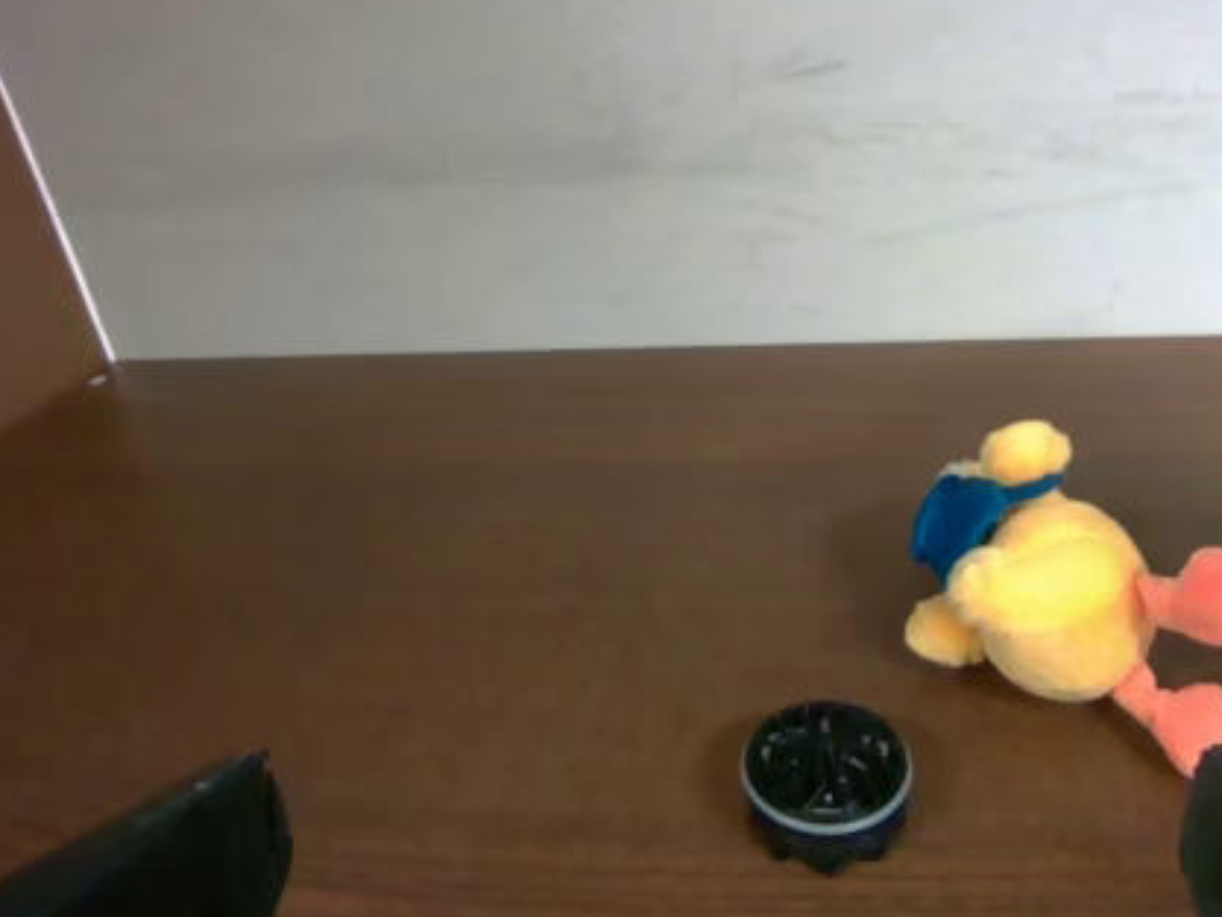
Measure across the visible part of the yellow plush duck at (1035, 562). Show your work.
Actual span ~ 10.8 cm
Endpoints: (921, 511), (1215, 643)
Span in pixels = sqrt((1215 - 921)**2 + (643 - 511)**2) = 322 px
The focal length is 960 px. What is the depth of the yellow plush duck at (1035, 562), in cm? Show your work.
Distance from the camera = focal length * actual span / span in pixels = 960 * 10.8 / 322 = 32.2 cm
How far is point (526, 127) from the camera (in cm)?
57.3
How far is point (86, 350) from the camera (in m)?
0.660
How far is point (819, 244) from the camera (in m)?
0.592
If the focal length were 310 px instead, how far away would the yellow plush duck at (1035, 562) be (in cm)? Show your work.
Distance from the camera = focal length * actual span / span in pixels = 310 * 10.8 / 322 = 10.4 cm
